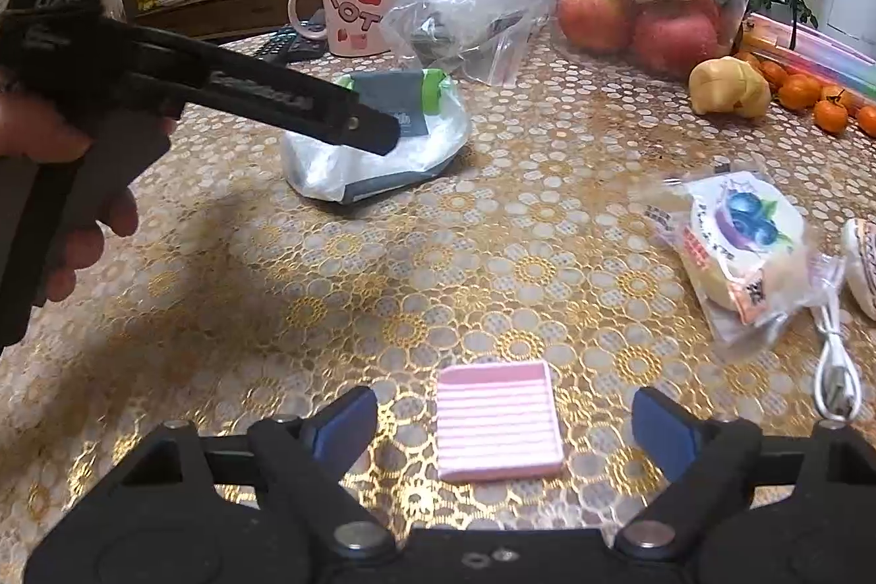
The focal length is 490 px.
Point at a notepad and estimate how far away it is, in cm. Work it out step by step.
Position in the image: (497, 419)
Edges: (436, 425), (557, 417)
Apparent size = √((557 - 436)² + (425 - 417)²) = 121 px
Actual size ≈ 4.3 cm
Depth = focal length · actual size / apparent size = 490 · 4.3 / 121 = 17.4 cm
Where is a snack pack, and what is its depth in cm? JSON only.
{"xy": [741, 251], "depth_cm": 19.1}
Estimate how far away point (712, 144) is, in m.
0.329
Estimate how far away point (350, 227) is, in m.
0.251
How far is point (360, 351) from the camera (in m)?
0.195
